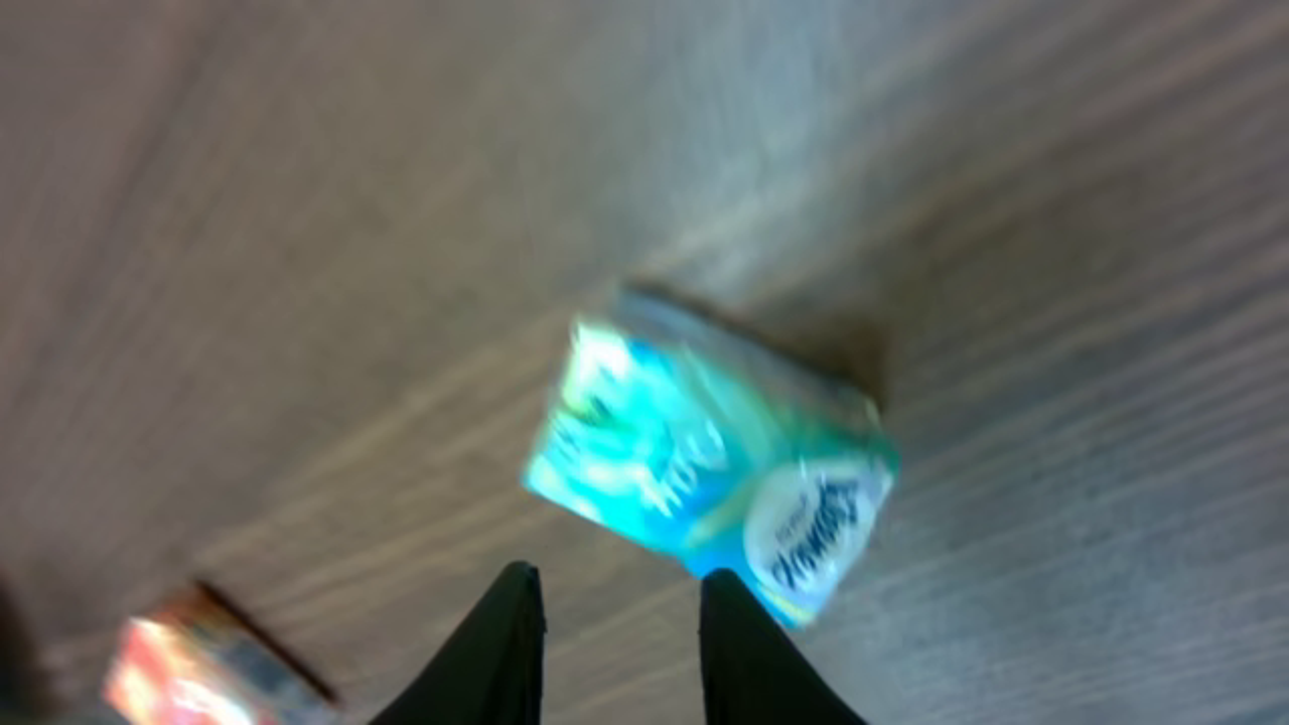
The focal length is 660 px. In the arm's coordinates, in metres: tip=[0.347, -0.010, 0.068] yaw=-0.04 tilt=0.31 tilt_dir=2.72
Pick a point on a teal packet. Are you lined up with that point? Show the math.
Teal packet: pixel (713, 450)
Spot straight below the gripper: (697, 472)
Gap right in the image ≈ 0.004 m
Gap up in the image ≈ 0.005 m
Image right, in the arm's axes = (cos(yaw), sin(yaw)) = (cos(-0.04), sin(-0.04)) = (0.999, -0.040)
Image up, in the arm's axes = (-sin(yaw), cos(yaw)) = (0.040, 0.999)
Move = gap right × image right + gap up × image up = 0.004 × (0.999, -0.040) + 0.005 × (0.040, 0.999) = (0.004, 0.005) m
New position = tip + move = (0.347, -0.010) + (0.004, 0.005) = (0.351, -0.005) m
Distance to move = √(0.004² + 0.005²) = 0.006 m
Lined up (within 0.02 m)? 0.006 < 0.02, so yes
